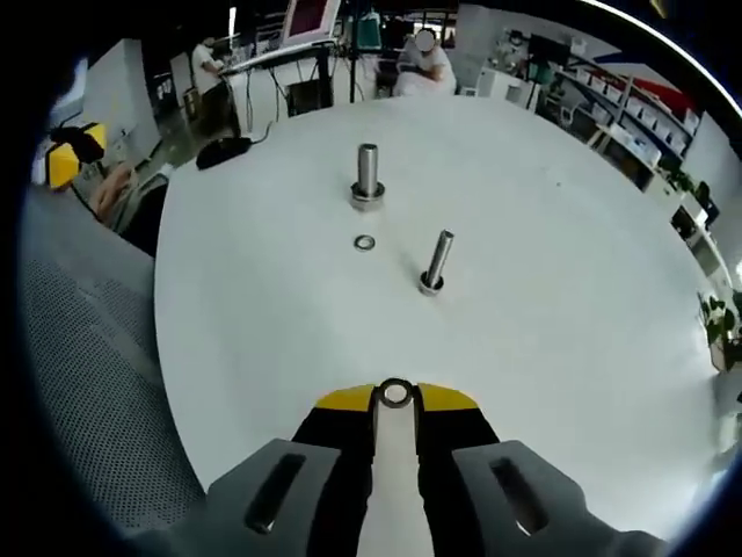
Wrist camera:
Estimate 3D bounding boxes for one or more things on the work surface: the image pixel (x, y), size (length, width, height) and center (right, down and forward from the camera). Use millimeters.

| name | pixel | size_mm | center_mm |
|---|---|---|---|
| silver metal bolt | [430, 283] | [18, 12, 60] | [46, -7, 169] |

